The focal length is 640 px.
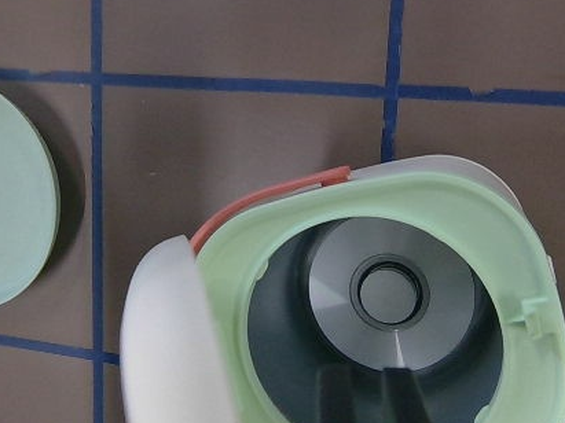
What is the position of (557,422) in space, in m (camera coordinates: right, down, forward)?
(0.126, 0.097, 0.291)

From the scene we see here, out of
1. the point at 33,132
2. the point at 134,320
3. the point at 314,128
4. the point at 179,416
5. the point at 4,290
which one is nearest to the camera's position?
the point at 179,416

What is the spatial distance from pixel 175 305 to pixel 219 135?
236 mm

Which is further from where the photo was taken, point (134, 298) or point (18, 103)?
point (18, 103)

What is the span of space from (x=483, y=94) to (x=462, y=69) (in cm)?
2.2

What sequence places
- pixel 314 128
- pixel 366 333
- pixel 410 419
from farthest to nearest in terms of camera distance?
pixel 314 128
pixel 366 333
pixel 410 419

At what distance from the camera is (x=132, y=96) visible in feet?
1.691

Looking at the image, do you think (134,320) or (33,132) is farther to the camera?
(33,132)

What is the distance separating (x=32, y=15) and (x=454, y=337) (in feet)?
1.367

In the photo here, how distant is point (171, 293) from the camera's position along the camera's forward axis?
0.290 metres

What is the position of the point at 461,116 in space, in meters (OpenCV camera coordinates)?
(0.126, -0.067, 0.439)

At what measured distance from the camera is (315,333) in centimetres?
43.8

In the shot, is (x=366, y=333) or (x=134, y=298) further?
(x=366, y=333)

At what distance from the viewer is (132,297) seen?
0.986 ft

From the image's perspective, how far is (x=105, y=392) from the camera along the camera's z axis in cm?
58.2

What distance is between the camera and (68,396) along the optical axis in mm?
595

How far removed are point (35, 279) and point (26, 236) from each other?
1.57 inches

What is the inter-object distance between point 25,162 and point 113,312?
0.148 m

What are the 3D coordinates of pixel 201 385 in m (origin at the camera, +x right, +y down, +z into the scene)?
(-0.032, 0.069, 0.261)

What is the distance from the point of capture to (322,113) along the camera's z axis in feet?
1.540

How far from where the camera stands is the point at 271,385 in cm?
37.4

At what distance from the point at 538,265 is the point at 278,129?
0.248m

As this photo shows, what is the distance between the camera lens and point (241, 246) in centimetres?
32.8
